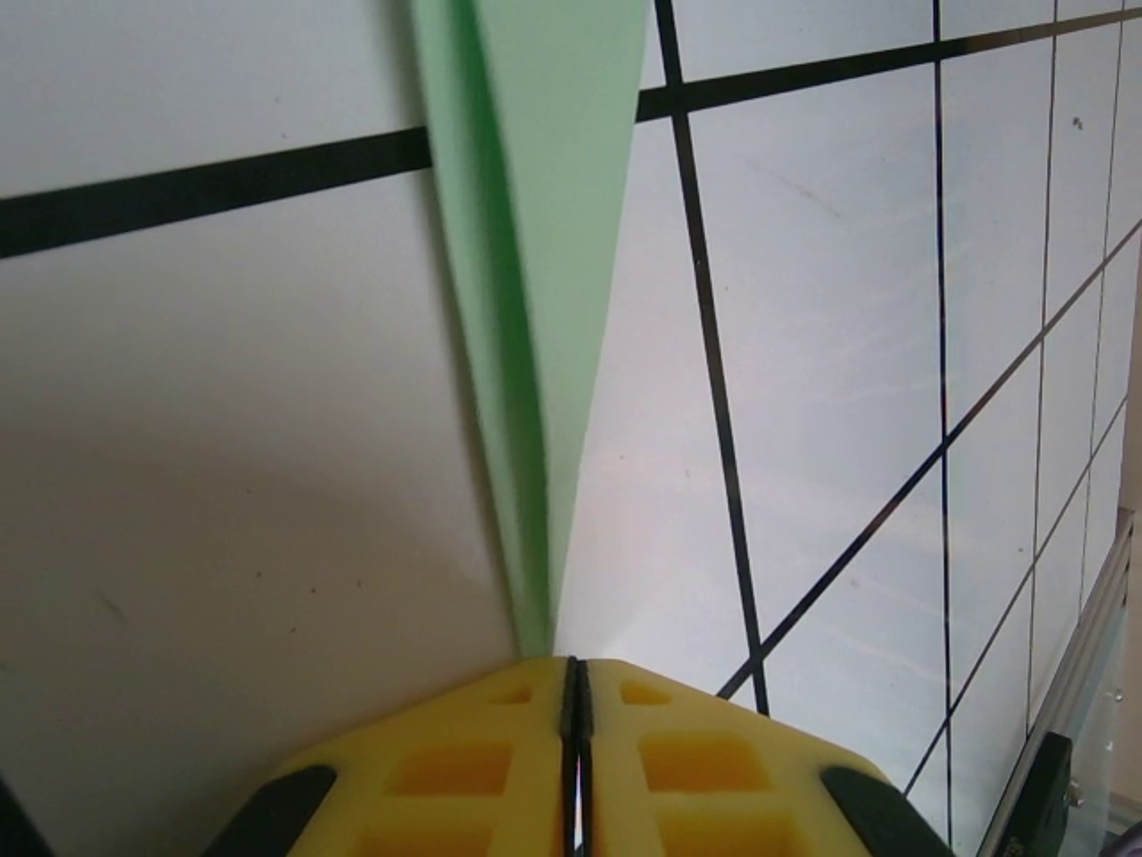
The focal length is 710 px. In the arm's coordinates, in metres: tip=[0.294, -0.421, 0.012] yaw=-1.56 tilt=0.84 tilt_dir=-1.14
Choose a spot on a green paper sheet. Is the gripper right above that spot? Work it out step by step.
Green paper sheet: pixel (529, 81)
Spot straight below the gripper: (553, 677)
Gap right in the image ≈ -0.005 m
Gap up in the image ≈ 0.076 m
Image right, in the arm's axes = (cos(yaw), sin(yaw)) = (cos(-1.56), sin(-1.56)) = (0.011, -1.000)
Image up, in the arm's axes = (-sin(yaw), cos(yaw)) = (1.000, 0.011)
Move = gap right × image right + gap up × image up = -0.005 × (0.011, -1.000) + 0.076 × (1.000, 0.011) = (0.076, 0.006) m
Target = tip + move = (0.294, -0.421) + (0.076, 0.006) = (0.370, -0.415) m
Length of the move = √(0.076² + 0.006²) = 0.076 m
Lined up (within 0.02 m)? 0.076 ≥ 0.02, so no
